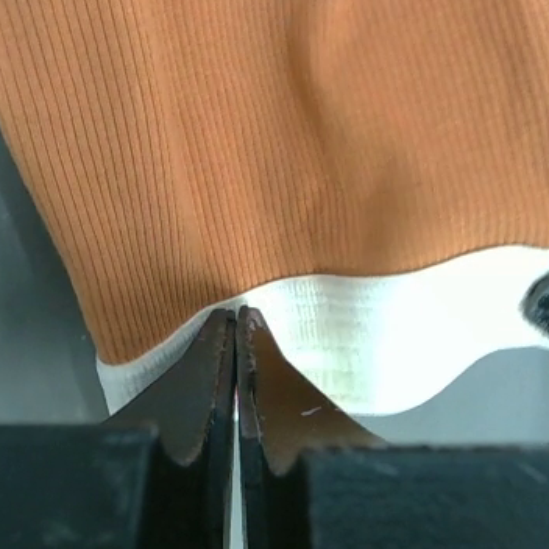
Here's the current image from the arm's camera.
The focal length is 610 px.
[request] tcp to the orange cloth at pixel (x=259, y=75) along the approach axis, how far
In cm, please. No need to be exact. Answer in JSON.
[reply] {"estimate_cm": 3}
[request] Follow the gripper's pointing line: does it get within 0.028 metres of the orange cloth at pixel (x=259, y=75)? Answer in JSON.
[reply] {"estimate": false}
